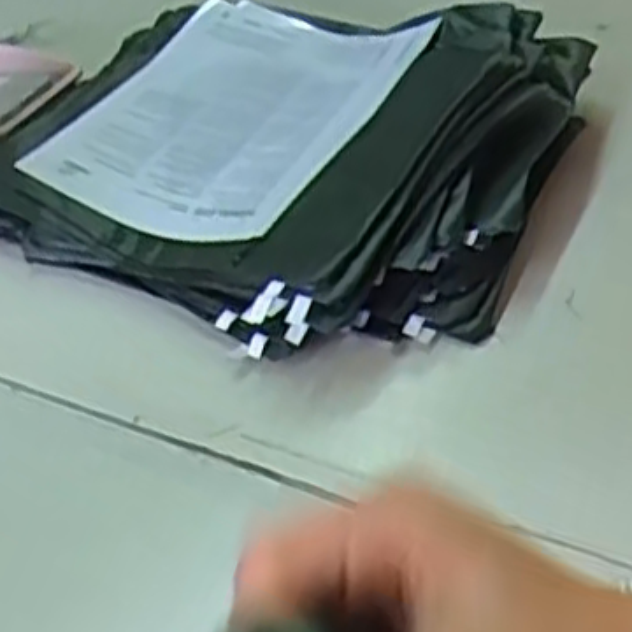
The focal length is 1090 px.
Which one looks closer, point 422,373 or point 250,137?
point 422,373

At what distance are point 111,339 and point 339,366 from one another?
0.509 ft

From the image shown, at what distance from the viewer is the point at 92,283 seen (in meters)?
0.775

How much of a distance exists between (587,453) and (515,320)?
108 millimetres

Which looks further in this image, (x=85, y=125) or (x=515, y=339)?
(x=85, y=125)

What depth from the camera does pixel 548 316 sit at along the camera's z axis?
731 mm

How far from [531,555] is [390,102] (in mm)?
574

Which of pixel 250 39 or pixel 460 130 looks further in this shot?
pixel 250 39

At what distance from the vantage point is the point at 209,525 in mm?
621

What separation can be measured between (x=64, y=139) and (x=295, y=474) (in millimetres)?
347

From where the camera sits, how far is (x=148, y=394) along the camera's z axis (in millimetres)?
689

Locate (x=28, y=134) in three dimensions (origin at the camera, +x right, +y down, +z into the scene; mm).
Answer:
(-231, -147, 873)

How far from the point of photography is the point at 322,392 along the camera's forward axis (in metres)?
0.688

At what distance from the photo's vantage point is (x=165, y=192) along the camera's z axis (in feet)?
2.664

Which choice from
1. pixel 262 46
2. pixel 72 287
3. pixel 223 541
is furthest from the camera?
pixel 262 46

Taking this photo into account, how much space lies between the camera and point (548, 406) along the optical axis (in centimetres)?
67.8

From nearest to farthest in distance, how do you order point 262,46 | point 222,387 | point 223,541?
point 223,541, point 222,387, point 262,46

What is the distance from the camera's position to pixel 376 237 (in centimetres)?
68.4

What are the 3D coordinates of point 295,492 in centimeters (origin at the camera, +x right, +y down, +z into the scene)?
(-1.2, 10.3, 63.1)

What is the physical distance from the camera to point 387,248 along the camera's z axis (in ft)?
2.275

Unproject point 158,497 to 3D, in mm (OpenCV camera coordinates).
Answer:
(-93, 108, 641)

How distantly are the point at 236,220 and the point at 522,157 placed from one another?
0.205m

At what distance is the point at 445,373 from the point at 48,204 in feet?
1.031
